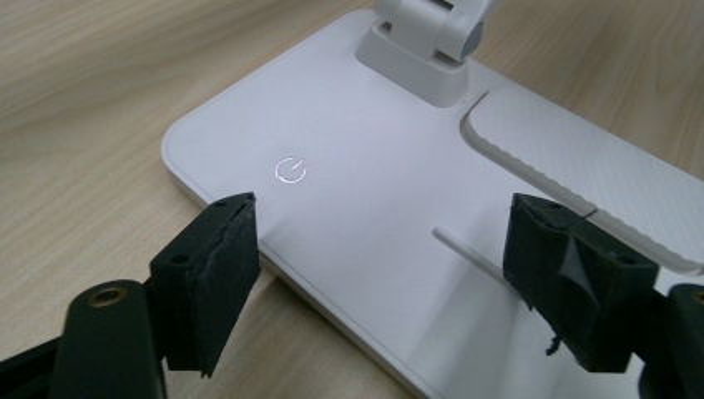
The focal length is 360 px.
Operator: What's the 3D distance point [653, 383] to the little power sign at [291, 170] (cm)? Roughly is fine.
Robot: About 11 cm.
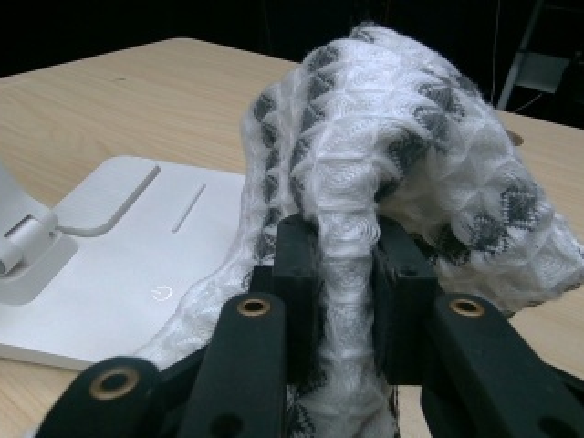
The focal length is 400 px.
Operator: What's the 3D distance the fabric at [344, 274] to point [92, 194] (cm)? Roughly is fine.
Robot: About 23 cm.
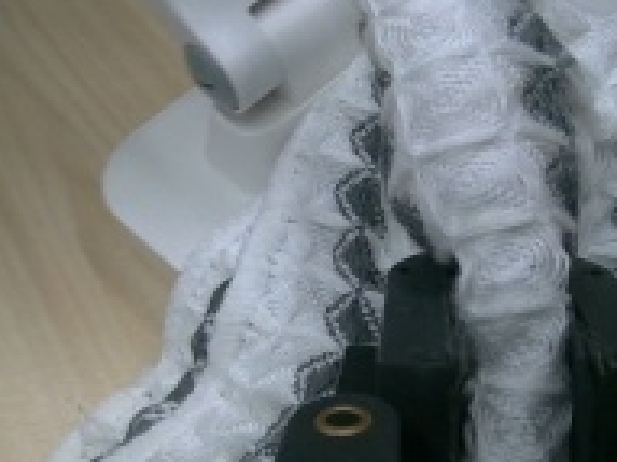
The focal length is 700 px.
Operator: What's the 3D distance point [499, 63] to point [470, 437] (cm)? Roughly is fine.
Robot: About 4 cm.
